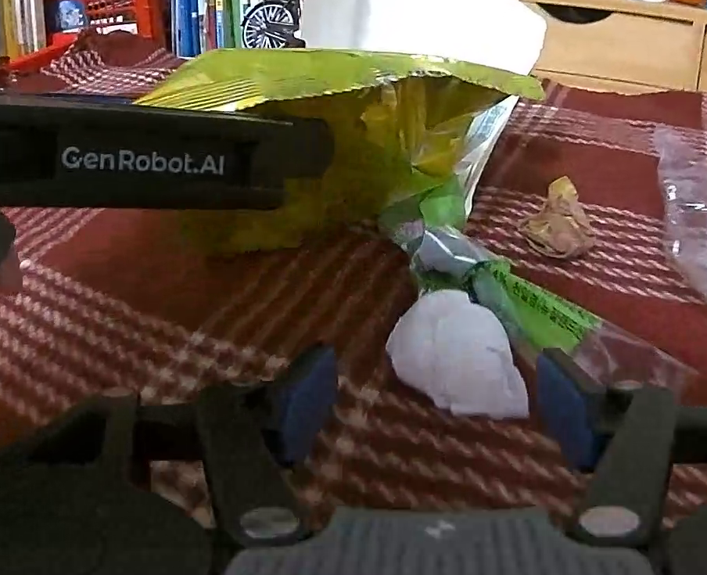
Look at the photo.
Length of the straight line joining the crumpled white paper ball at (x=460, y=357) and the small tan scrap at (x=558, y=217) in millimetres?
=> 115 millimetres
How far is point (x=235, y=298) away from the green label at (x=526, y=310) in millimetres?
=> 125 millimetres
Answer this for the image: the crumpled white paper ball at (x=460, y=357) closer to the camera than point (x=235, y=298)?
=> yes
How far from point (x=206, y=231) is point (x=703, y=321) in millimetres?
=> 222 millimetres
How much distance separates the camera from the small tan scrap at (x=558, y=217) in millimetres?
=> 261 millimetres
